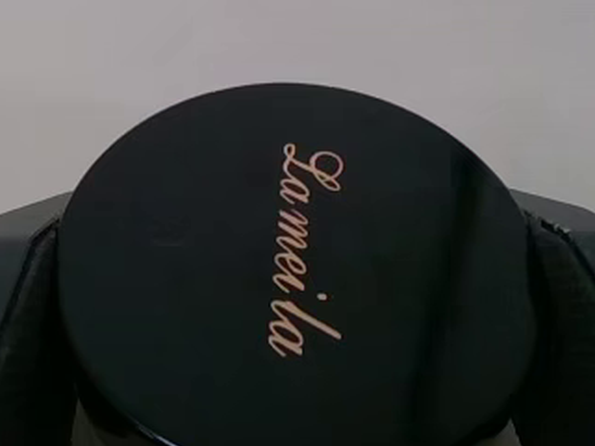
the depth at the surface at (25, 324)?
It's 6.6 centimetres away.

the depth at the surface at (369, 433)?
It's 6.7 centimetres away.

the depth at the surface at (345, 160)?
It's 8.5 centimetres away.

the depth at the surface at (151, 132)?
It's 8.7 centimetres away.

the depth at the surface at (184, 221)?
It's 7.8 centimetres away.

